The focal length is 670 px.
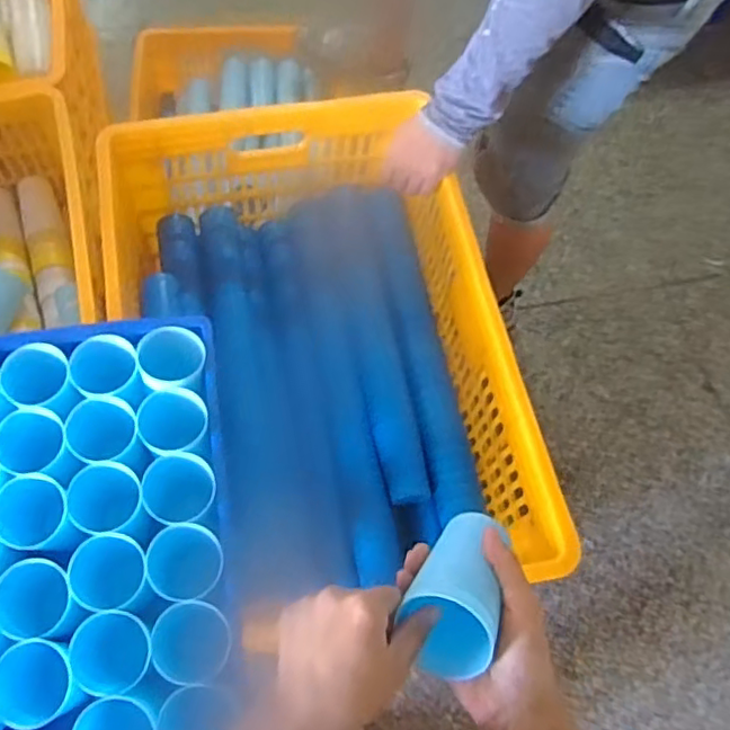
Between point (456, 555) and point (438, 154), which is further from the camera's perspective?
point (438, 154)

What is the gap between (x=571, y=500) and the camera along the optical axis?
1.496 meters

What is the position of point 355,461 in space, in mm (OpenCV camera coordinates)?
(-19, 132, 898)

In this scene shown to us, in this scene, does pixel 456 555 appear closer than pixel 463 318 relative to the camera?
Yes

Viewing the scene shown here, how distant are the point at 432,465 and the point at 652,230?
1158 millimetres

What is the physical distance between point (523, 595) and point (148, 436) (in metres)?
0.330

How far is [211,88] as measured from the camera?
1.480 metres

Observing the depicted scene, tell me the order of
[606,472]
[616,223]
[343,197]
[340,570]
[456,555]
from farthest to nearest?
[616,223], [606,472], [343,197], [340,570], [456,555]

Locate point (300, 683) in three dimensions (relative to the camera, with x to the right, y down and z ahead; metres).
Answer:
(-0.041, 0.191, 0.390)

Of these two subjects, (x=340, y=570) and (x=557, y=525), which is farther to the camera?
(x=340, y=570)

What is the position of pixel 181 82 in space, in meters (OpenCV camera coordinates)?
(-0.413, -0.621, 1.453)

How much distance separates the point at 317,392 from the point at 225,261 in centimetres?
25.6

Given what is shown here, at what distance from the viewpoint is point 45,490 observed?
54.2cm

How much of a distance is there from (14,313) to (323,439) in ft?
1.499

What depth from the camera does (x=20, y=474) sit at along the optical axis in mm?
533

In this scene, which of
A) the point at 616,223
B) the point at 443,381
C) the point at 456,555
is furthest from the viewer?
the point at 616,223

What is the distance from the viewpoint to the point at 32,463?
0.542 meters

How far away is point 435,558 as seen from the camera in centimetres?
48.3

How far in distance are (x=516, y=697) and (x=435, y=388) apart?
53.0 cm

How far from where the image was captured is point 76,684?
0.480 meters

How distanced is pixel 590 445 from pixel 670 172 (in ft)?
2.565

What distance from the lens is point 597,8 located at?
868 mm

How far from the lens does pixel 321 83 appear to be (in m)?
1.414
